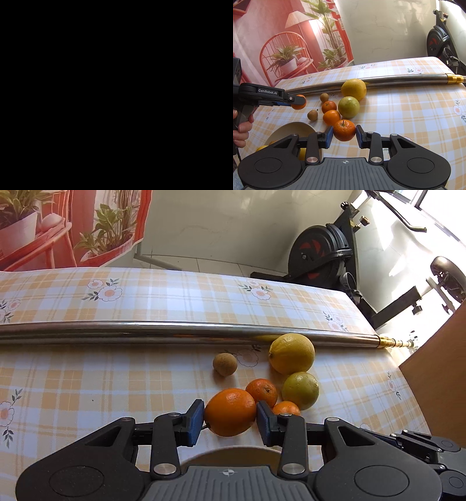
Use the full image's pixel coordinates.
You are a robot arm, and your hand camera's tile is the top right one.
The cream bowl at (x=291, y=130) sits 0.254 m from the camera.
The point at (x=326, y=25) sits 0.836 m from the camera.
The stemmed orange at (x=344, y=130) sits 0.128 m from the camera.
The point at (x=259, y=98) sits 0.135 m from the camera.
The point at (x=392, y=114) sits 0.217 m from the camera.
